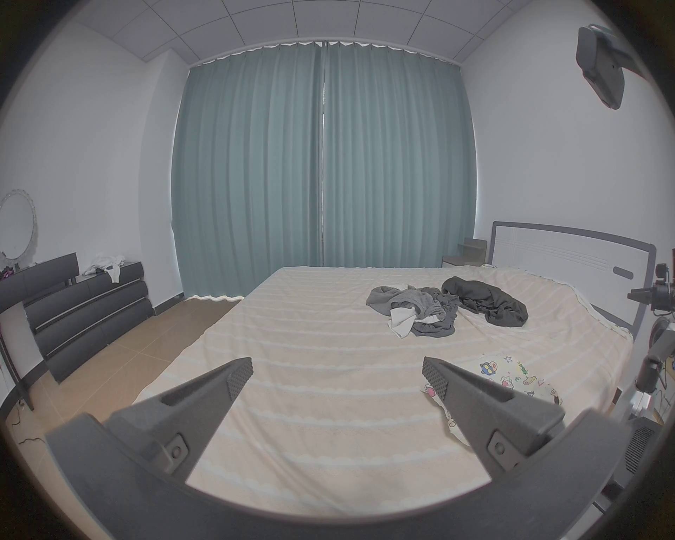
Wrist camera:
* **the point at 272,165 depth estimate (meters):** 1.50
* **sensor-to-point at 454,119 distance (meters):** 1.42
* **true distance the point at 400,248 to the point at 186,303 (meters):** 2.39
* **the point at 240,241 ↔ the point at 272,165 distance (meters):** 0.79
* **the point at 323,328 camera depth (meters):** 0.61
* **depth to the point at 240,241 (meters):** 1.67
